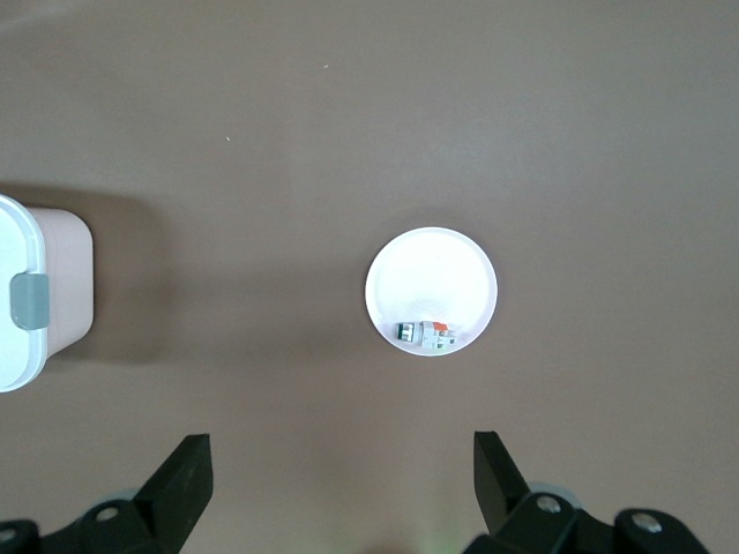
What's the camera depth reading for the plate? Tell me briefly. The plate has a depth from the camera of 0.635 meters.
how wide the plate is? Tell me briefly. The plate is roughly 0.185 meters across.
